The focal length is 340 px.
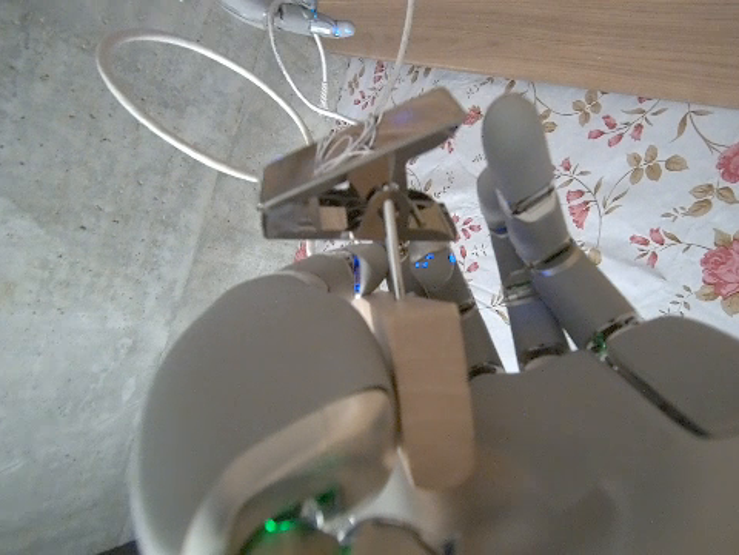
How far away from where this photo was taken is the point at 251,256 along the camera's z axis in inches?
41.90

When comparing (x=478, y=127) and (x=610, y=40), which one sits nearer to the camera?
(x=610, y=40)

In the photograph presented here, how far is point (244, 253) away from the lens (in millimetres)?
1046

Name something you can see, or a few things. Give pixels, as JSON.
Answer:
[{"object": "flat metal clip", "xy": [364, 162]}, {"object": "pale wooden stick", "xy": [421, 380]}]

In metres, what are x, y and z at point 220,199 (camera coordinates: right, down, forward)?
(-0.380, -0.185, 0.946)

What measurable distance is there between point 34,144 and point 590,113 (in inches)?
38.24

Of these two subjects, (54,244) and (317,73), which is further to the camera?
(317,73)

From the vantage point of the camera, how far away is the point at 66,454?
3.154 ft

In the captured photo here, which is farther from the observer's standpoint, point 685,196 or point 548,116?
point 548,116

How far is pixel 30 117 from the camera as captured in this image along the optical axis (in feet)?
2.27

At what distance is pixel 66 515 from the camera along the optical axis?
102.2 cm

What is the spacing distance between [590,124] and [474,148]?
0.20m

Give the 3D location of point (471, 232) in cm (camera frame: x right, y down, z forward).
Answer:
(18.9, -7.6, 60.9)

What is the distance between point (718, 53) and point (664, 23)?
0.206ft

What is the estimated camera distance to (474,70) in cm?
61.6

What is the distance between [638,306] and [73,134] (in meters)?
1.01

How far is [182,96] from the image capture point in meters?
0.81

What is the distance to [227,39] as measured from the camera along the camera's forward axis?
82.0cm
